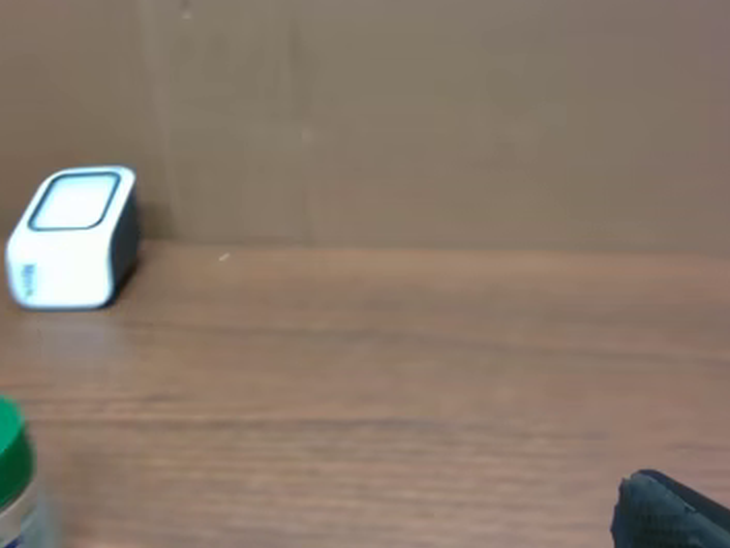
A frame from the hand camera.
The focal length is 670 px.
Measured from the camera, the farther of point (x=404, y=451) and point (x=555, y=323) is point (x=555, y=323).
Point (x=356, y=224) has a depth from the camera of 64 centimeters.
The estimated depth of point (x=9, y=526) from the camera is 27 centimeters.
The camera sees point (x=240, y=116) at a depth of 61 centimeters.
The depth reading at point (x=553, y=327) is 50 centimeters.
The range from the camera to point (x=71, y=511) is 34 centimeters.
